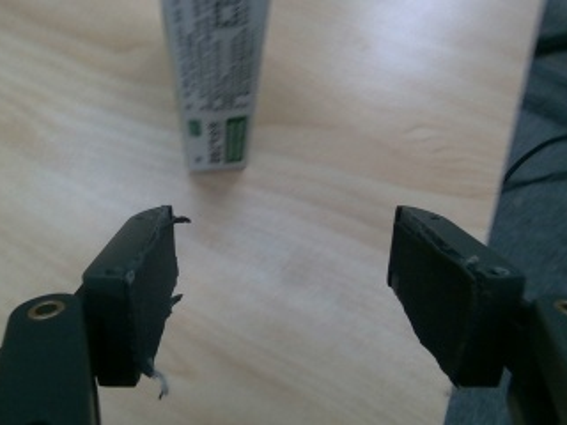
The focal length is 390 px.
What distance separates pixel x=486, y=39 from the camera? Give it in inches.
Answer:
9.6 in.
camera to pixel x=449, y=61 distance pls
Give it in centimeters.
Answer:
It's about 23.2 cm away.
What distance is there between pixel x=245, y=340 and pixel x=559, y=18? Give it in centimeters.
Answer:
152.0 cm
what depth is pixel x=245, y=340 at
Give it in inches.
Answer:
Looks like 6.1 in.
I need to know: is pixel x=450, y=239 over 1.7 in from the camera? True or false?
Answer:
True
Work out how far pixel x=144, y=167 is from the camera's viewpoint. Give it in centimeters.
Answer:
17.4 cm, roughly.
